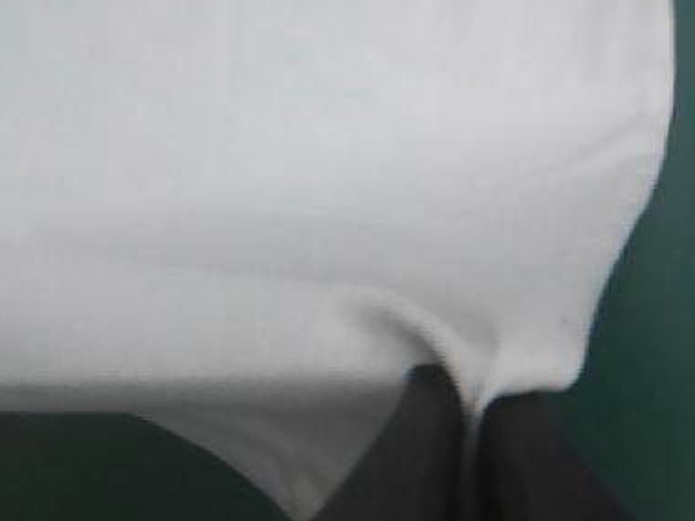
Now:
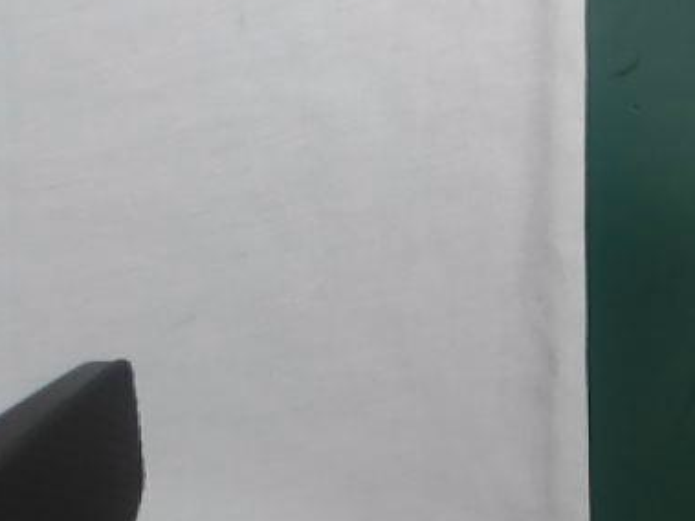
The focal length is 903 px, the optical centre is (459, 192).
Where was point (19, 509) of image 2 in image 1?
on the gripper
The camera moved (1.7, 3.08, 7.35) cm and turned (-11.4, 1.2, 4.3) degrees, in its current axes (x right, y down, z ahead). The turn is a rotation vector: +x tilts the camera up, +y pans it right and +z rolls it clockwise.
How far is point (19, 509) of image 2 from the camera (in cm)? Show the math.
In image 1: it moves with the camera, so can't triangulate
Estimated depth: about 9.2 cm
